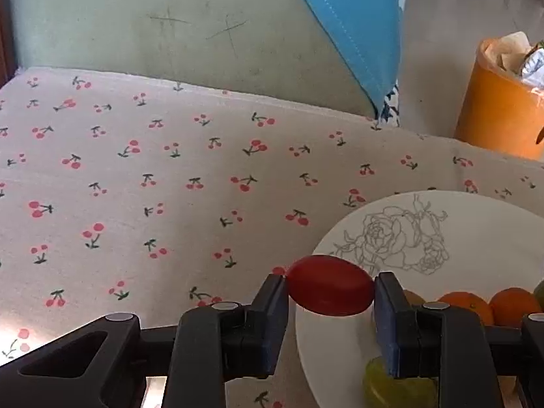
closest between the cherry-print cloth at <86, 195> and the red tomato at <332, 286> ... red tomato
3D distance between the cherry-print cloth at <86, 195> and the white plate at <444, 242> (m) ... 0.22
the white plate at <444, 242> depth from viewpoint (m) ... 0.29
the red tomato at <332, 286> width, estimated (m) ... 0.02
